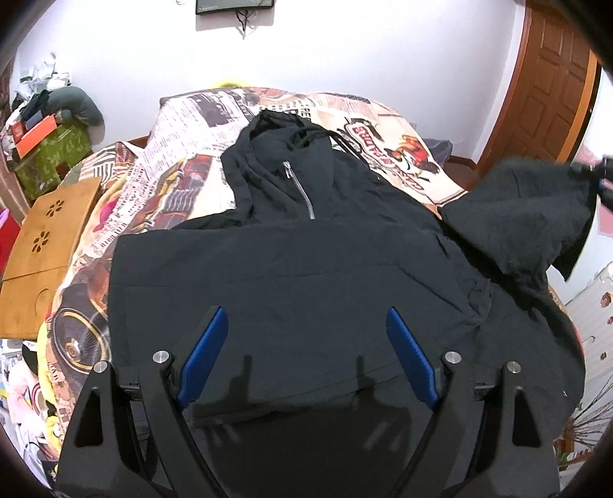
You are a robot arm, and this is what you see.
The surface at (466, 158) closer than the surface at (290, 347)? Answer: No.
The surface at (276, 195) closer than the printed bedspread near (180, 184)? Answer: Yes.
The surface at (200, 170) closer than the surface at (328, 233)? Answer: No.
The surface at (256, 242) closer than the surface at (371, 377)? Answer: No.
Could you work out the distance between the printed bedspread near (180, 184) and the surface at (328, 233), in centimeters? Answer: 28.4
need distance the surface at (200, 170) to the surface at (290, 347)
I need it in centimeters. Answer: 34.7
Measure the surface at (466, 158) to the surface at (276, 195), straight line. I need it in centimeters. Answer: 224.0
